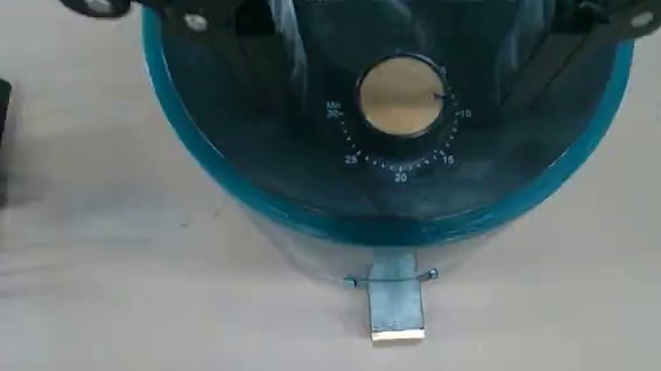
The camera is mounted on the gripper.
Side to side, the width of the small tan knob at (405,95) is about 3.0 centimetres.
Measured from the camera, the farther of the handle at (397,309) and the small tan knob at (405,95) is the handle.
